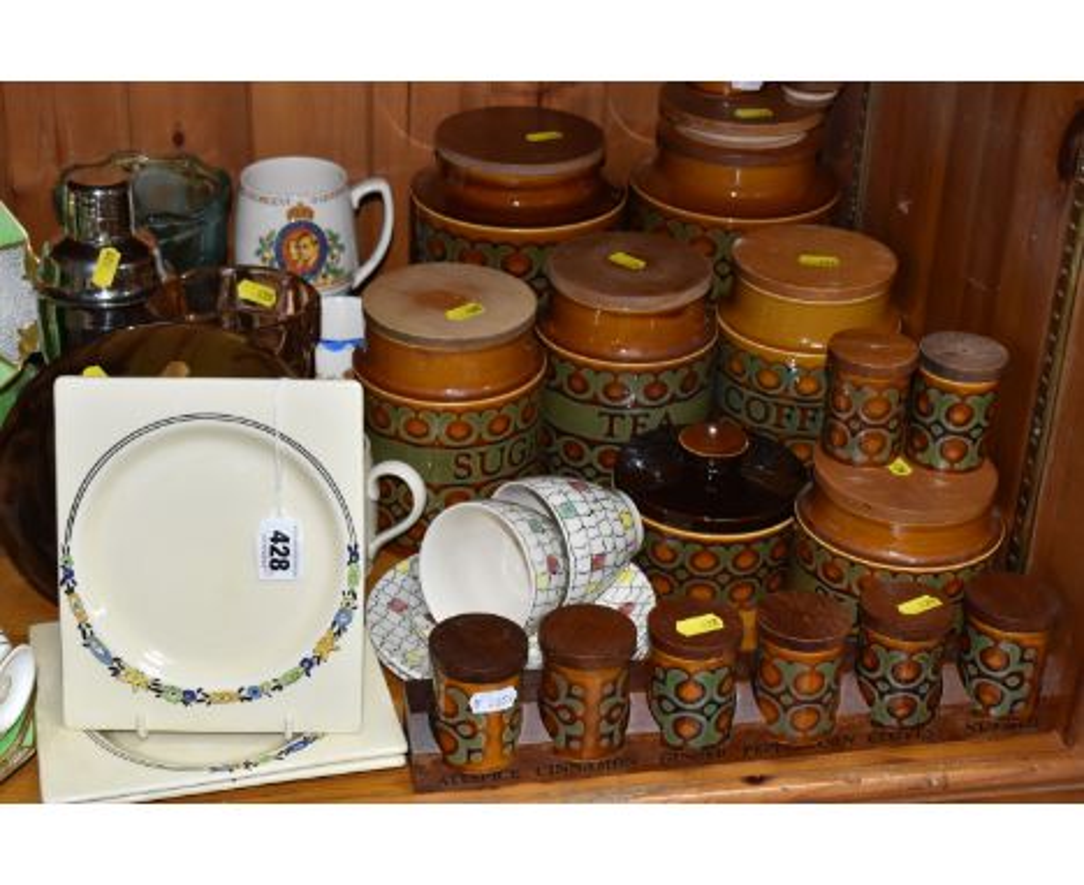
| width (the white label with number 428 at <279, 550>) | 0.02 m |
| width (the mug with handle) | 0.11 m |
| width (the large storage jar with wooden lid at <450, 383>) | 0.12 m |
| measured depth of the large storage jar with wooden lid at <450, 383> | 1.68 m |
